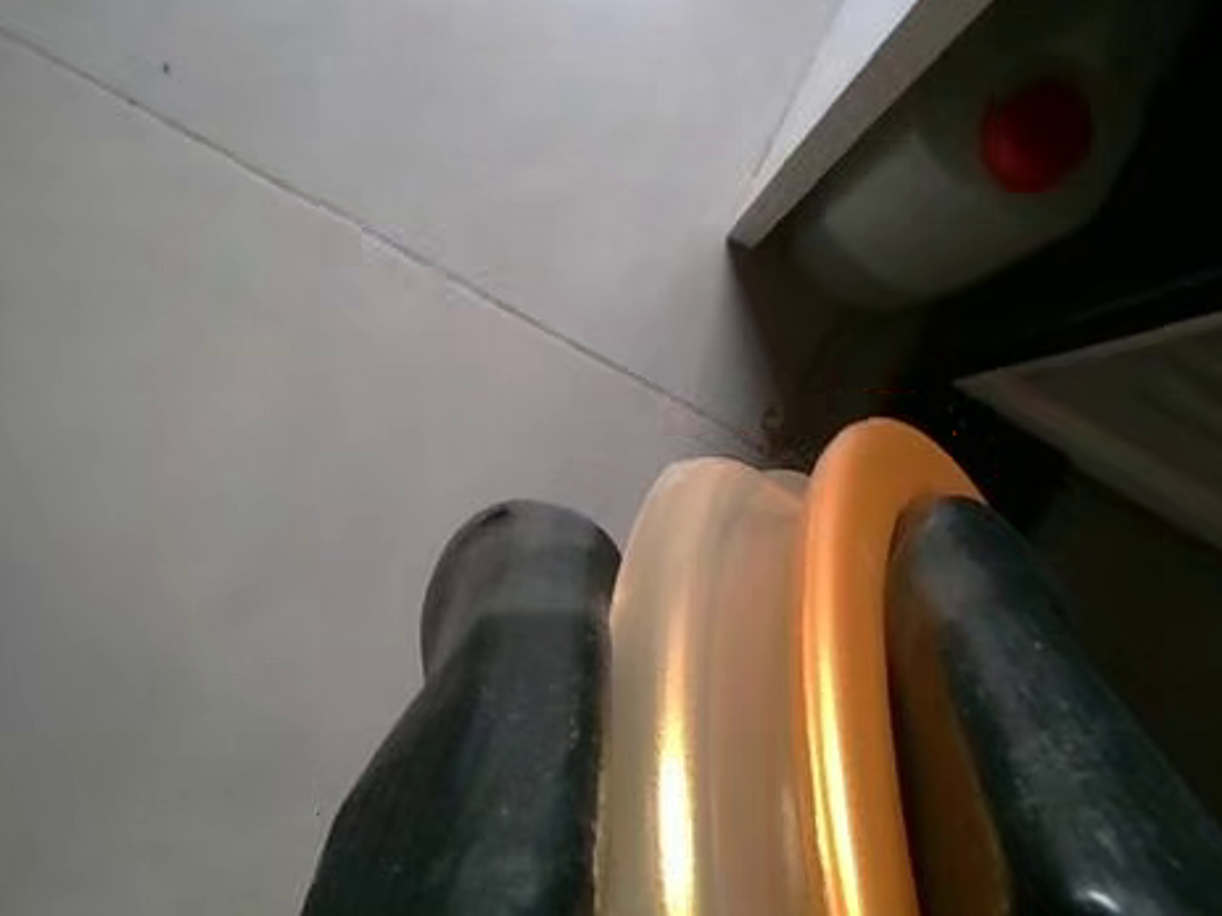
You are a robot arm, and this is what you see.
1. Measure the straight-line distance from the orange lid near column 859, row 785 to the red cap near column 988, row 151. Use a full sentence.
The vector from the orange lid near column 859, row 785 to the red cap near column 988, row 151 has a length of 16.1 inches.
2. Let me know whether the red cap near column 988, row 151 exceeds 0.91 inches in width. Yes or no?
Yes.
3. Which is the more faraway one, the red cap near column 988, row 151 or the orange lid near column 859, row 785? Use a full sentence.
Of the red cap near column 988, row 151 and the orange lid near column 859, row 785, the one sitting further away is the red cap.
